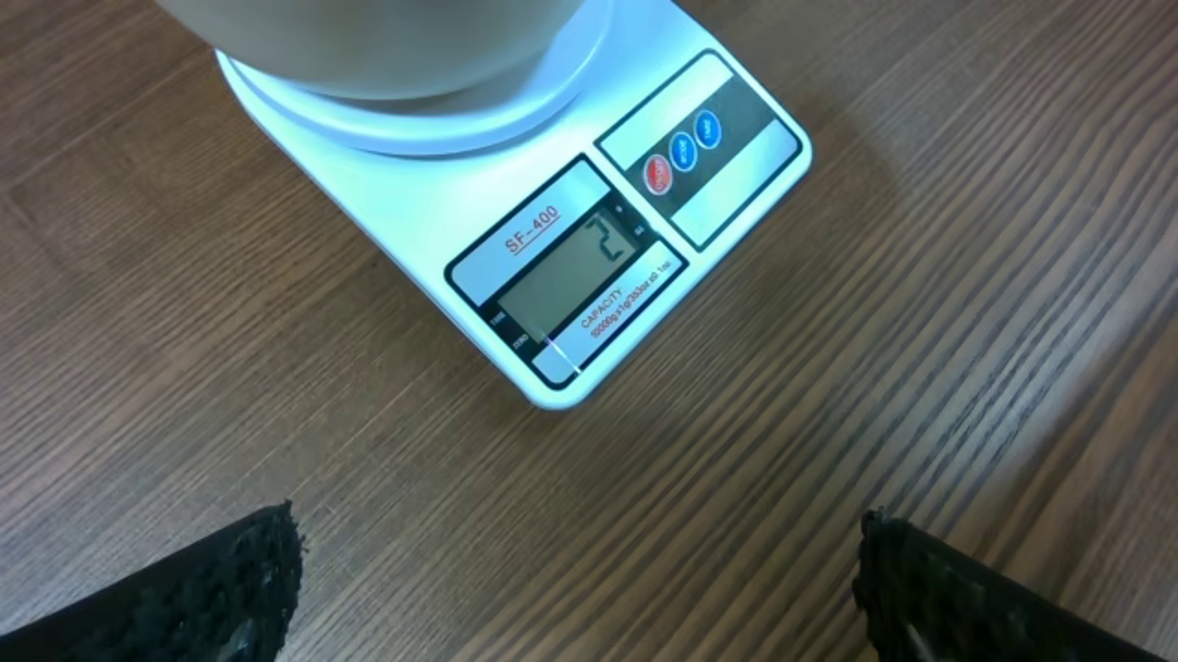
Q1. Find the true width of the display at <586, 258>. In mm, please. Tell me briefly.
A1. Something like 19 millimeters.

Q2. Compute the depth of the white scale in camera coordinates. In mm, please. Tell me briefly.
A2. Roughly 209 millimeters.

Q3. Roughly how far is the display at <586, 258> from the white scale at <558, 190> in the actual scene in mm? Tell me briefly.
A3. It comes to 26 millimeters.

